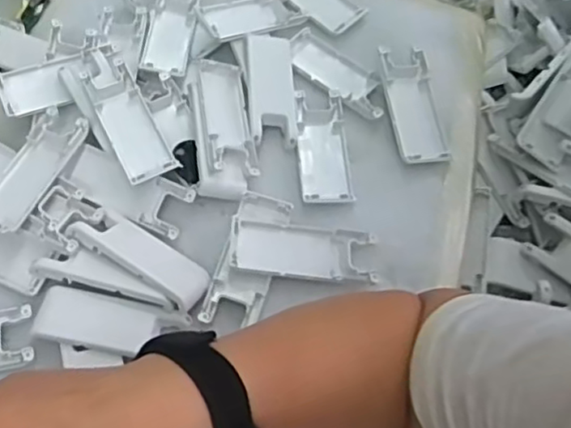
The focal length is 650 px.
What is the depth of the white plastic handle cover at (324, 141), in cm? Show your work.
Opposite edges: (303, 91), (315, 204)
Physical size ≈ 9.1 cm
Size in the image = √((315 − 303)² + (204 − 91)²) = 114 px
Distance = focal length × physical size / size in the image = 650 × 9.1 / 114 = 51.9 cm
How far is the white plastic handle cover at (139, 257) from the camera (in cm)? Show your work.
Opposite edges: (77, 222), (198, 303)
Physical size ≈ 10.4 cm
Size in the image = √((198 − 77)² + (303 − 222)²) = 146 px
Distance = focal length × physical size / size in the image = 650 × 10.4 / 146 = 46.3 cm
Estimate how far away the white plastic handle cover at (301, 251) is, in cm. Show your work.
Opposite edges: (230, 258), (371, 272)
Physical size ≈ 10.2 cm
Size in the image = √((371 − 230)² + (272 − 258)²) = 142 px
Distance = focal length × physical size / size in the image = 650 × 10.2 / 142 = 46.7 cm
